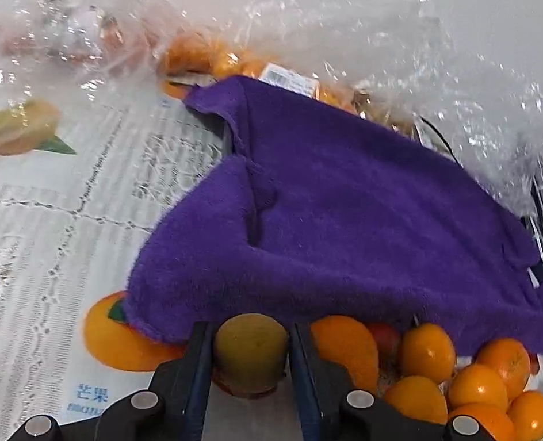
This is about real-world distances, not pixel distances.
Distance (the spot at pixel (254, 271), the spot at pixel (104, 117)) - 17.9 centimetres
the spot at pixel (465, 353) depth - 18.9 centimetres
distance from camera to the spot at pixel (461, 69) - 36.2 centimetres
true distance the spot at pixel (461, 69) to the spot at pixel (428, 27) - 9.6 centimetres
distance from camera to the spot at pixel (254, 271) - 13.3 centimetres
